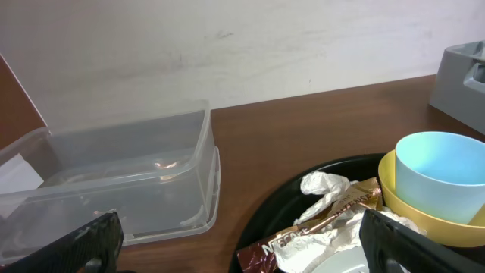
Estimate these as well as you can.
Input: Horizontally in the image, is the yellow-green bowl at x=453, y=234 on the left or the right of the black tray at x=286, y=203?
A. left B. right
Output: B. right
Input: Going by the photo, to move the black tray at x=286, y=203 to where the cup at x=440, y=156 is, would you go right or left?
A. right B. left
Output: A. right
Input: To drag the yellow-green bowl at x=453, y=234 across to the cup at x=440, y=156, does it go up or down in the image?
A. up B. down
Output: A. up
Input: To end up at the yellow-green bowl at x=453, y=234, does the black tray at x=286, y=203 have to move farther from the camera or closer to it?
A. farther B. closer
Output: B. closer
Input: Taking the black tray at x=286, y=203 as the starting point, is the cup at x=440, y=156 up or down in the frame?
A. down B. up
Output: B. up
